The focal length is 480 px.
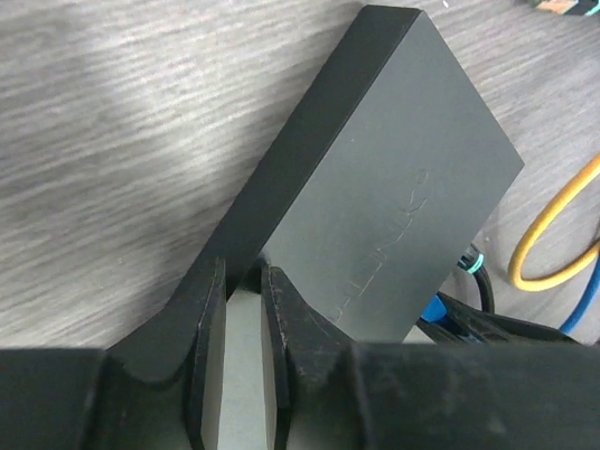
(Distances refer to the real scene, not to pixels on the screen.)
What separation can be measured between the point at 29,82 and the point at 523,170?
24.2 cm

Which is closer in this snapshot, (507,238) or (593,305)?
(507,238)

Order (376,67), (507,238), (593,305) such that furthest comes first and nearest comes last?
(593,305), (507,238), (376,67)

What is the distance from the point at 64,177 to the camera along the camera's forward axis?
129 mm

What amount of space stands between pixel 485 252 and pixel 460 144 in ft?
0.377

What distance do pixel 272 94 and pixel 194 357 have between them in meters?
0.102

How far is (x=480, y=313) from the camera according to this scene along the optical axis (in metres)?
0.263

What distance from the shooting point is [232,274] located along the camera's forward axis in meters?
0.153

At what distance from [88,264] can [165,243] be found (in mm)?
25

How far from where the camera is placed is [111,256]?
148 millimetres

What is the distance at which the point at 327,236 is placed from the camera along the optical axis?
0.164 m

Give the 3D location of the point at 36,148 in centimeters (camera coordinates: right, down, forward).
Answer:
(-7.0, -2.0, 12.2)

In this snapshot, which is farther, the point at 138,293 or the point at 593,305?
the point at 593,305

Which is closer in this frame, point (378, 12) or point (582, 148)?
point (378, 12)

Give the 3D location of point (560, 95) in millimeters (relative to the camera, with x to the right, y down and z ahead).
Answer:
(132, -66, 259)

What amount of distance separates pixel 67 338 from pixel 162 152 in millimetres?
68

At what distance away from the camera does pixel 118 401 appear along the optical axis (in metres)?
0.043

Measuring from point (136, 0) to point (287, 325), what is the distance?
0.093 m

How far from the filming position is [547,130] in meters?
0.266

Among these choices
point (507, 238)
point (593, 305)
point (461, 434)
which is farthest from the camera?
point (593, 305)

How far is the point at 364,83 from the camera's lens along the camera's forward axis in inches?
5.89

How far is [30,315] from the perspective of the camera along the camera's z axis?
5.51 inches

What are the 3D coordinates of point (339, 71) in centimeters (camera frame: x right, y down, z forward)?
(1.3, -5.0, 15.8)
